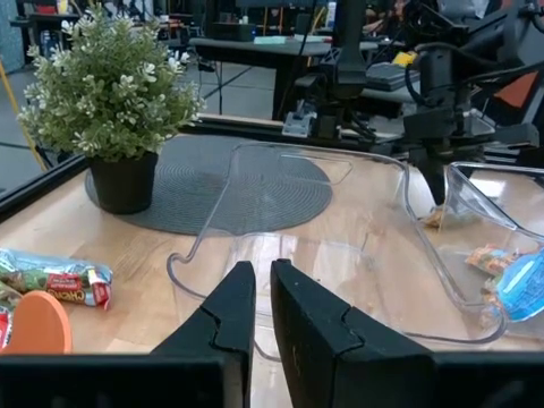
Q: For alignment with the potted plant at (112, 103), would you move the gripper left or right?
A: left
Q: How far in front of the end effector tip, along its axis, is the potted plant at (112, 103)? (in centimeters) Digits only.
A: 28.0
